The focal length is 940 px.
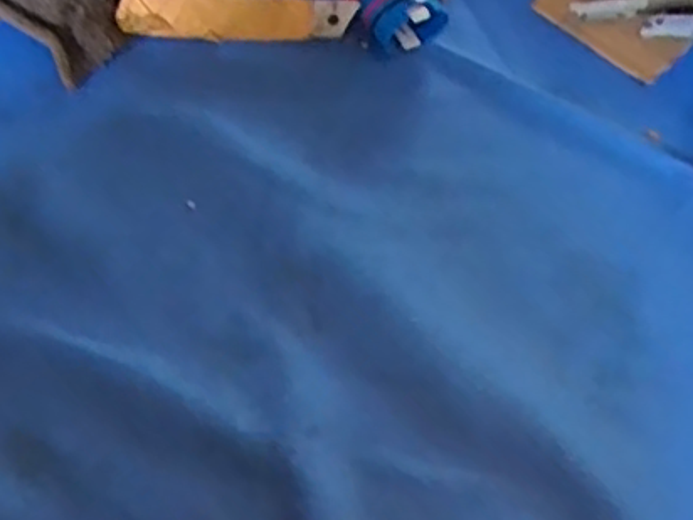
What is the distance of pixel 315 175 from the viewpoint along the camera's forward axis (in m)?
0.405

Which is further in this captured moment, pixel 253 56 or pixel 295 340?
pixel 253 56

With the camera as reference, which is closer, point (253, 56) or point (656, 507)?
point (656, 507)

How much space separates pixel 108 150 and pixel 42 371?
0.101m

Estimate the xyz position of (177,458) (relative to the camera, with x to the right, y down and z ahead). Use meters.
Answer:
(-0.063, 0.074, 0.356)

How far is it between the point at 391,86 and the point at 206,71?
8.5 cm

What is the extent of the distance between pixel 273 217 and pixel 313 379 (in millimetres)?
70

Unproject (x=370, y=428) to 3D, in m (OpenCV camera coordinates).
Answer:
(0.008, 0.063, 0.368)

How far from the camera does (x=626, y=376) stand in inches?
15.08

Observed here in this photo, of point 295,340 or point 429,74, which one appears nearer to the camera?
point 295,340

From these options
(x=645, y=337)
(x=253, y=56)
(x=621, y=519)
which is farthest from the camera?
(x=253, y=56)

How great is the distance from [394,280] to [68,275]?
0.443 ft

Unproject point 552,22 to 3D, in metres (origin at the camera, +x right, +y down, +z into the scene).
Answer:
(0.095, -0.111, 0.444)

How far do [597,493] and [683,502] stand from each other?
1.18 inches

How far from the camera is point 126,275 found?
0.386 m

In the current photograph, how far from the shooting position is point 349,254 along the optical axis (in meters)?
0.394

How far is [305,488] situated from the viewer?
0.354 m

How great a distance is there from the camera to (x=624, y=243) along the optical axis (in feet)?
1.326

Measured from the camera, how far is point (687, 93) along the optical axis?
433 millimetres

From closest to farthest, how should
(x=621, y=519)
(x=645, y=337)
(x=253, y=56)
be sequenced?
(x=621, y=519)
(x=645, y=337)
(x=253, y=56)

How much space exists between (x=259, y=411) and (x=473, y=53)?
192 millimetres

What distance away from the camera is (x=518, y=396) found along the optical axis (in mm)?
377

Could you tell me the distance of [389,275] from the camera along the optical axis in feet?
1.288
